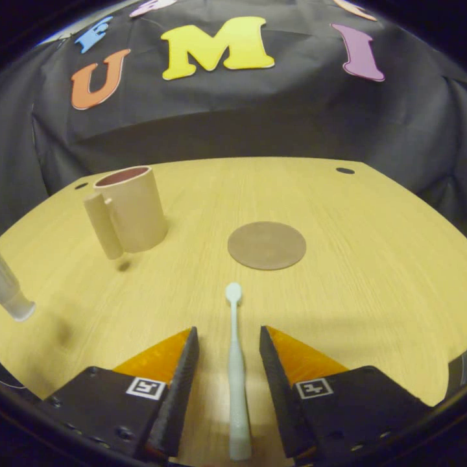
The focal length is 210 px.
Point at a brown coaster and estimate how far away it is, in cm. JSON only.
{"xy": [266, 245], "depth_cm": 23.8}
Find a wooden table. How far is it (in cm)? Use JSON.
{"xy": [385, 259], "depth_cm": 19.6}
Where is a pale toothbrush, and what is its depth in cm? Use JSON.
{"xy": [235, 363], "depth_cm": 12.4}
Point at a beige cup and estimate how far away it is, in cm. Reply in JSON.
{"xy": [130, 207], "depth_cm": 21.1}
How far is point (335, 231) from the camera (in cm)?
25.0
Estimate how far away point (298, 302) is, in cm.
16.9
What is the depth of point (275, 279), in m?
0.195
